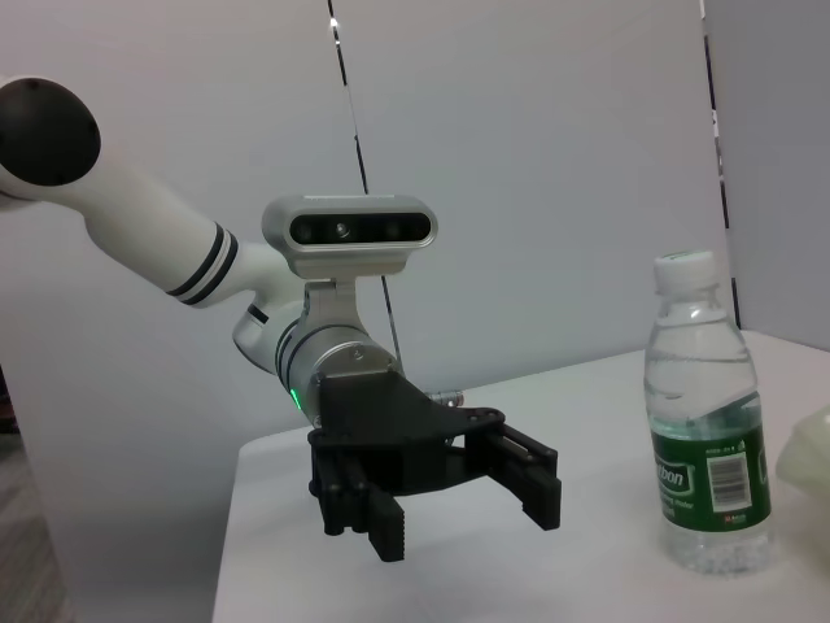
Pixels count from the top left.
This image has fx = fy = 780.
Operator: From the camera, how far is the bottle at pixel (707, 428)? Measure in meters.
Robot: Depth: 0.419 meters.
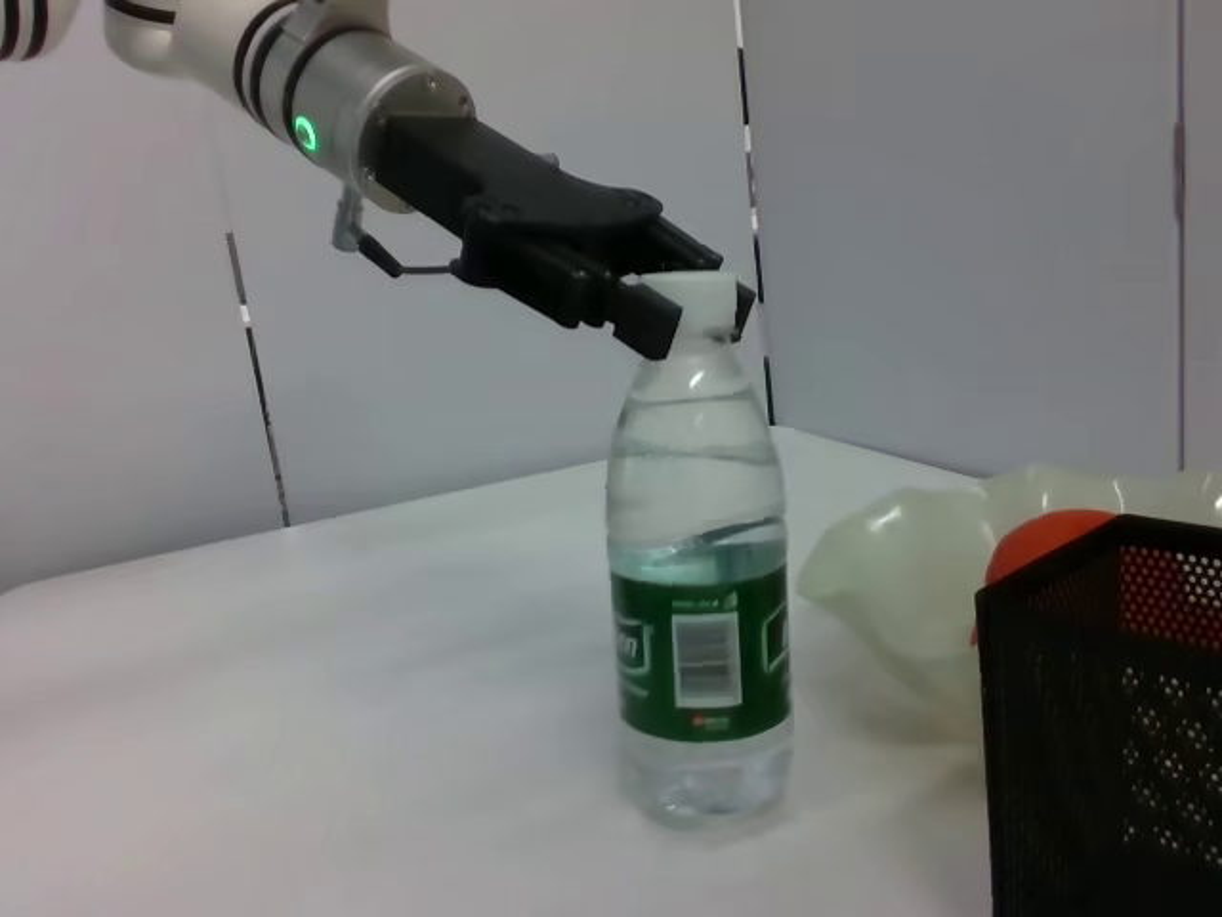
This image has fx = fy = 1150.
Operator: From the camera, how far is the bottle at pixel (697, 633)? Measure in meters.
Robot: Depth: 0.373 meters.
